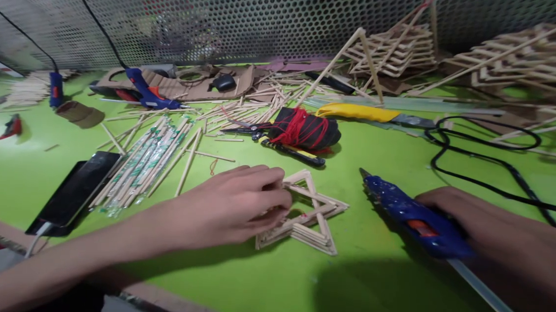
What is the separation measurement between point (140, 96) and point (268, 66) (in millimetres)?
337

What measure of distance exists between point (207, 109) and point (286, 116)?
0.218m

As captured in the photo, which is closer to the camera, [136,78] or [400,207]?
[400,207]

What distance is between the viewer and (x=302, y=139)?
0.741ft

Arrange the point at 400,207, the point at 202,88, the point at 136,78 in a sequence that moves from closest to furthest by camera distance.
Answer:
the point at 400,207, the point at 136,78, the point at 202,88

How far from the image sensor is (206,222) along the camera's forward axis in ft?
0.364

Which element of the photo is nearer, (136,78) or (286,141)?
(286,141)

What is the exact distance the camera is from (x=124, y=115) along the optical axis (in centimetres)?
31.5

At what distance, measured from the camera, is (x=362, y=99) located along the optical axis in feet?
1.058

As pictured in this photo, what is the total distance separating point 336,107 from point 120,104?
54.2cm

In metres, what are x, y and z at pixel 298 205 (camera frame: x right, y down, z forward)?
(0.025, 0.091, 0.227)

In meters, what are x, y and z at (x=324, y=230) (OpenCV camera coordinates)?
(0.044, 0.100, 0.174)

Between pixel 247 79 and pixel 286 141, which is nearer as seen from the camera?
pixel 286 141

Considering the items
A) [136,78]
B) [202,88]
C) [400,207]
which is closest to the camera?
[400,207]

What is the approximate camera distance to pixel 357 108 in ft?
0.937

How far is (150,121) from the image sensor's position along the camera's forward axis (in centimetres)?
30.3

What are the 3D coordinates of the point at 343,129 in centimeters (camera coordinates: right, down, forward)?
(10.9, -6.1, 29.3)

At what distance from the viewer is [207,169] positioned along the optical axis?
24.8 centimetres

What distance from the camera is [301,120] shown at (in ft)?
0.694

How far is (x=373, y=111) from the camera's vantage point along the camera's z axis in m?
0.284

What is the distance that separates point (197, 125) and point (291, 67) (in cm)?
29.9

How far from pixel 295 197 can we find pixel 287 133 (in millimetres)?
119

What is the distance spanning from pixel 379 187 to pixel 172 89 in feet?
1.596
